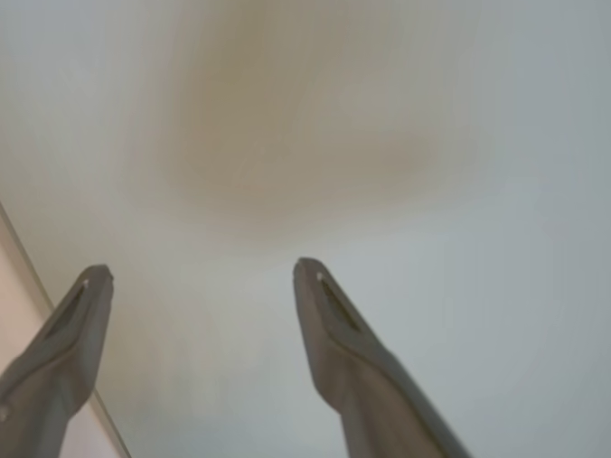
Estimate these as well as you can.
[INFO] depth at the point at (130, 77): 6.5 inches
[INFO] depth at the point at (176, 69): 6.5 inches
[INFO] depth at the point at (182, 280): 8.9 inches
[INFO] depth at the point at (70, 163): 7.1 inches
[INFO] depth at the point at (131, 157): 7.2 inches
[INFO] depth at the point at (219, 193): 7.9 inches
